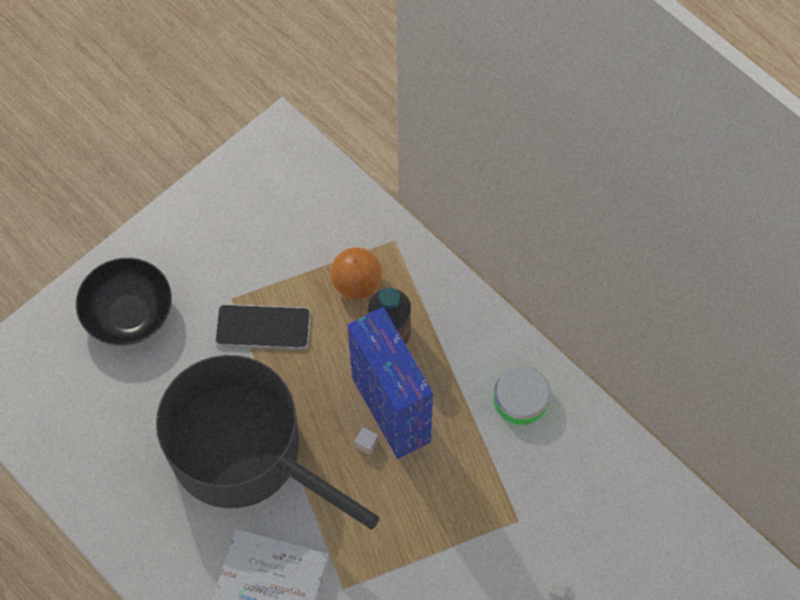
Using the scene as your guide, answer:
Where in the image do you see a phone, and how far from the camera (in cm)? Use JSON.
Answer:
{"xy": [263, 327], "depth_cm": 235.3}

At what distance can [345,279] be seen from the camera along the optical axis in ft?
7.625

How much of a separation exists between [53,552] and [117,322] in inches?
30.98

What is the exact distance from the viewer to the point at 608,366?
3009 millimetres

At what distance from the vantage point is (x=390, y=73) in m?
3.408

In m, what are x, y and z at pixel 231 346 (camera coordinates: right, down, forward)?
(-0.258, 0.071, 2.344)

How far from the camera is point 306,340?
7.691ft

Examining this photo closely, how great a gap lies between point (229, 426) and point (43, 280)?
1.058m

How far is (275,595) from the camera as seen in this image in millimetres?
2160

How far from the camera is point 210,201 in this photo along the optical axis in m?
2.454

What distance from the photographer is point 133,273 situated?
2379 millimetres

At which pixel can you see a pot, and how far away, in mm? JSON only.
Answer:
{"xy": [237, 436], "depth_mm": 2285}

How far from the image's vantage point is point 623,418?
230.1 centimetres

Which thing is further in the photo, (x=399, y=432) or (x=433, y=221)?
(x=433, y=221)

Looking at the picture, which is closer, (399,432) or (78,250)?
(399,432)

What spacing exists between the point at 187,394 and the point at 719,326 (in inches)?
34.74

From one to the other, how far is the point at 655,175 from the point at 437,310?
39.3 cm

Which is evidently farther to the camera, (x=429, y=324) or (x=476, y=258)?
(x=476, y=258)

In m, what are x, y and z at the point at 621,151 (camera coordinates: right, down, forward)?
(0.343, -0.230, 2.372)
